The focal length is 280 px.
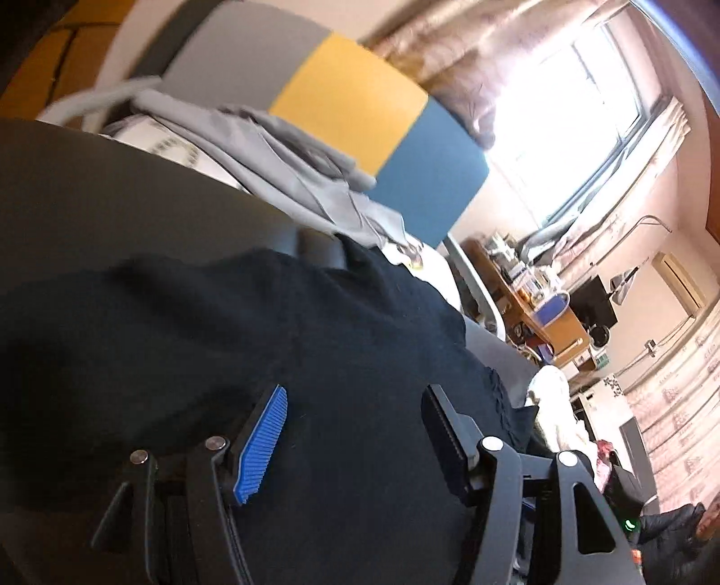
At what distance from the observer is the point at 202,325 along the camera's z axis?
14.3 cm

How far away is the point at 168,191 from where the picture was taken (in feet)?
0.686

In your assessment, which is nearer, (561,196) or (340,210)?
(340,210)

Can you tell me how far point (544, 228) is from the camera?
1306 millimetres

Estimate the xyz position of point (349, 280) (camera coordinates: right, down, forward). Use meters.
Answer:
(-0.004, -0.033, 0.272)

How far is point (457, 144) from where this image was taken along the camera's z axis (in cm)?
77.0

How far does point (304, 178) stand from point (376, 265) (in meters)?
0.412

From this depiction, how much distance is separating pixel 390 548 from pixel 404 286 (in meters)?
0.291

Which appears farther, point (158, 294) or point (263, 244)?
point (263, 244)

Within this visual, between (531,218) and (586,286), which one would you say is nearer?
(531,218)

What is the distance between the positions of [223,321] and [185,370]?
0.038 m

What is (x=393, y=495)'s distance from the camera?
0.150m

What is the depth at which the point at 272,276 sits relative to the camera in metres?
0.206

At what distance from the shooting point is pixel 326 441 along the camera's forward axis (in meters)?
0.148

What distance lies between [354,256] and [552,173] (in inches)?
62.50

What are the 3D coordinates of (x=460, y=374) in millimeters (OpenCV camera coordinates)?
(128, 73, 314)

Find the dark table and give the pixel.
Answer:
(90, 179)

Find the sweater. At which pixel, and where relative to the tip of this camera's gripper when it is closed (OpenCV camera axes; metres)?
(314, 338), offset (-0.027, -0.018, 0.065)

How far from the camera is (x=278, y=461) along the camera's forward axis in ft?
0.405
